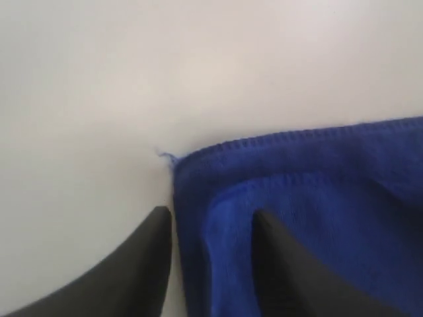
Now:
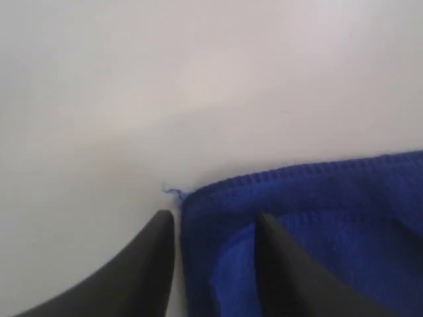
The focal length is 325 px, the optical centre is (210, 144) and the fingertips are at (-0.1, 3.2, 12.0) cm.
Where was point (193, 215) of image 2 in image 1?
[185, 177]
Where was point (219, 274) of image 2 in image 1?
[208, 227]
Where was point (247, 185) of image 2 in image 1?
[235, 149]
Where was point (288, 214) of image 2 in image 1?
[273, 175]
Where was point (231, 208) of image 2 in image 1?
[221, 169]
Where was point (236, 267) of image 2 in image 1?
[225, 222]
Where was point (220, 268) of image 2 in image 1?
[209, 221]
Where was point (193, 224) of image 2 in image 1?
[185, 184]
